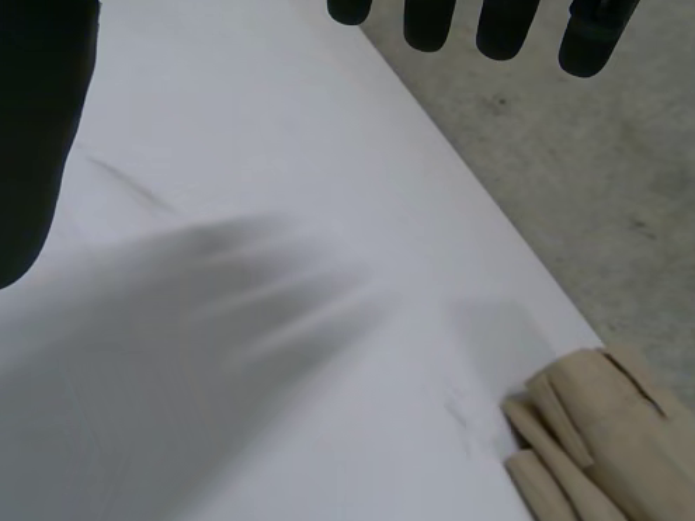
**How far back from the lens is the surface at (x=41, y=358)?**
17.0 cm

**What's the camera depth reading for the surface at (x=573, y=226)?**
63.8 cm

**Tell me the distance from the viewpoint to the surface at (x=517, y=173).**
65.5 cm

**Do you think the surface at (x=654, y=332) or the surface at (x=334, y=169) is closer to the camera?**
the surface at (x=334, y=169)

**nearer the camera? the surface at (x=452, y=374) or the surface at (x=121, y=117)**
the surface at (x=121, y=117)

**Estimate the true distance between the surface at (x=517, y=173) and the surface at (x=452, y=374).**
38.3 cm

